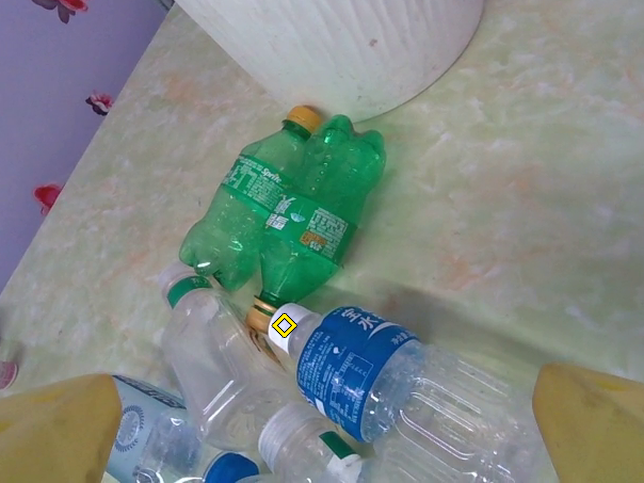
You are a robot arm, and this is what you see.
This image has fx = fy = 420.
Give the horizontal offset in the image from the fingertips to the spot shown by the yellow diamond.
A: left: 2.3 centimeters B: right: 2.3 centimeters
A
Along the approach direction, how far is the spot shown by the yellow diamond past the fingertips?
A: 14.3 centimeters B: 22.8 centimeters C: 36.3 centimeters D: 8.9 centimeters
A
